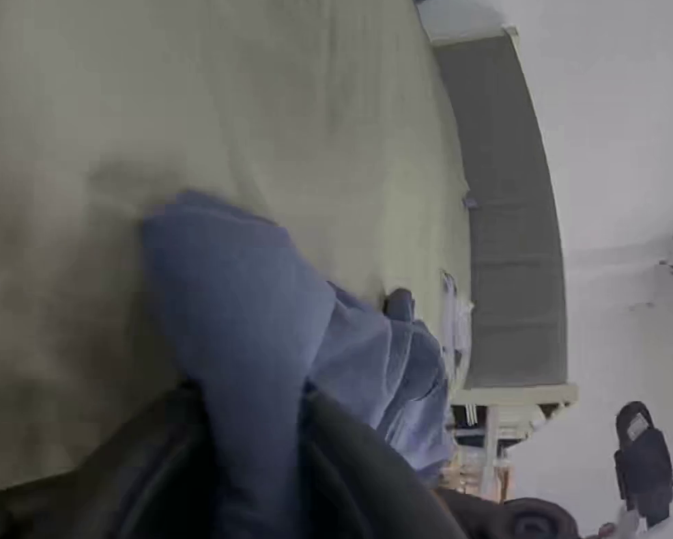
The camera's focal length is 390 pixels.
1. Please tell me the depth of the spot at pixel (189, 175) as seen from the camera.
115 millimeters
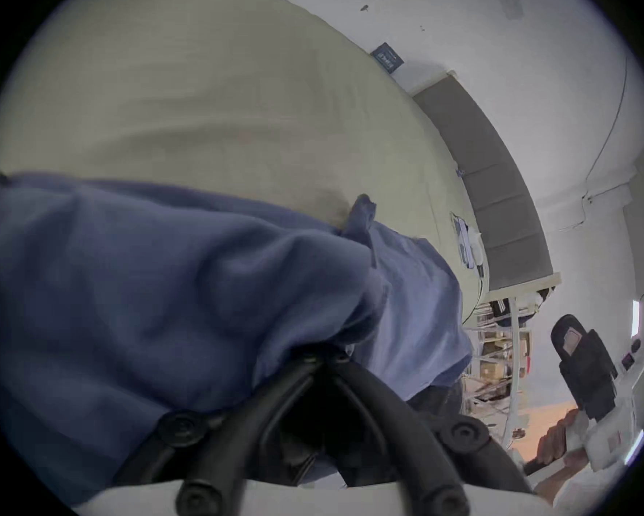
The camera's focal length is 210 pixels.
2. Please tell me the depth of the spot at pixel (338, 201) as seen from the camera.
165 millimeters
